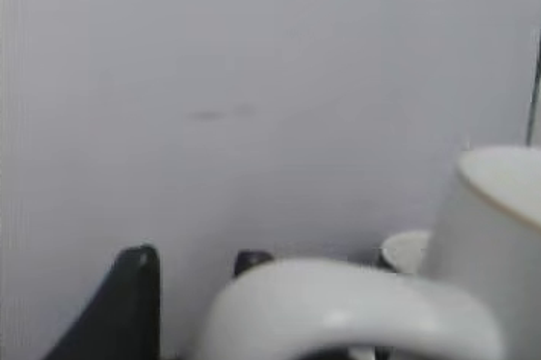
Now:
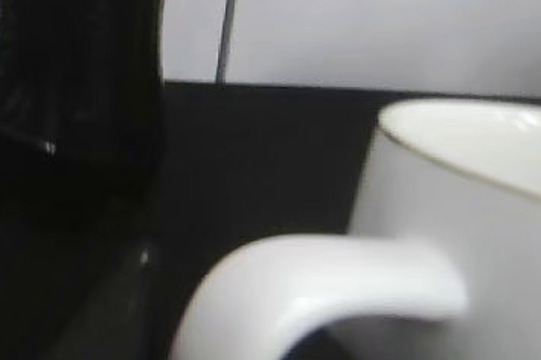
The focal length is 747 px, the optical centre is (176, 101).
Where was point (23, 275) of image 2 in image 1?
out of view
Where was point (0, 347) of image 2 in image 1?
out of view
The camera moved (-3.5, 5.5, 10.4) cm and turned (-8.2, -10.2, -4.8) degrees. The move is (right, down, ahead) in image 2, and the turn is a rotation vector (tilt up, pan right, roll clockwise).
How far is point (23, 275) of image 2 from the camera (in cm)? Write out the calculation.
Match in image 1: out of view, so can't triangulate
Depth by eye ≈ 19.5 cm
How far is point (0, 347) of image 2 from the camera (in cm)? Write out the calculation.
Match in image 1: out of view, so can't triangulate
Depth by eye ≈ 17.2 cm
